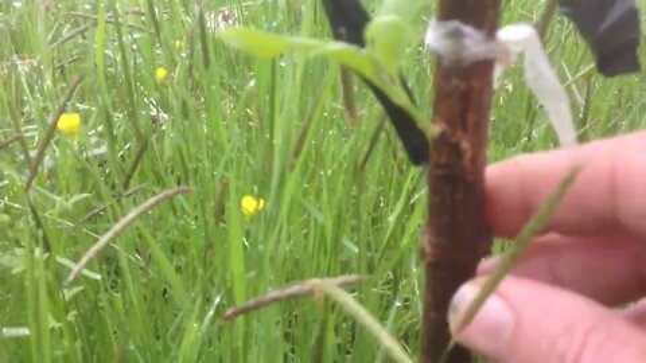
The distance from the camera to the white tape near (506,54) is 450mm.
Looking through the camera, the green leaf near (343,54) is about 396mm away.
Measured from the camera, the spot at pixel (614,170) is 542mm away.
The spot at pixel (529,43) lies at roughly 464mm from the camera.
